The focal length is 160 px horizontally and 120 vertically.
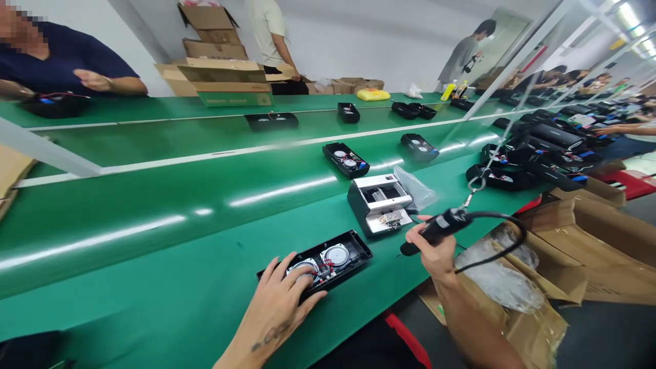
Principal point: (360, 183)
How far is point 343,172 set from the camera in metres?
0.611

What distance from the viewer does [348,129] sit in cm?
104.3

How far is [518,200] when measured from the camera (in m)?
0.686

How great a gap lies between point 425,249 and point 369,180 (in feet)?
0.794

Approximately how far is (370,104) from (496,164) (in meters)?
1.030

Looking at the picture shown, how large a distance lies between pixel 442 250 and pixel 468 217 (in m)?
0.105

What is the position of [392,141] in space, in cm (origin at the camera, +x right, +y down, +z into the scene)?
(17.0, -29.9, 85.7)

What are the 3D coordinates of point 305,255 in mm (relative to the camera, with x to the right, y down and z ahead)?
(-130, 221, 379)

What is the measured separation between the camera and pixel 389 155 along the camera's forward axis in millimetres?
845

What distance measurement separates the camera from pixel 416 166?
32.93 inches

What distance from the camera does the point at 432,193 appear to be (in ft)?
1.316

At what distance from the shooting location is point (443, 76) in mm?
2549

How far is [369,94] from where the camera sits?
128.6 cm

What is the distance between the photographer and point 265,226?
0.447 meters

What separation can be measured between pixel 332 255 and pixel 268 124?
85.1 cm

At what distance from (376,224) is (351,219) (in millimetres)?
103

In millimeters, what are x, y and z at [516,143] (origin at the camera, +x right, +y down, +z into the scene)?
(932, -320, 961)
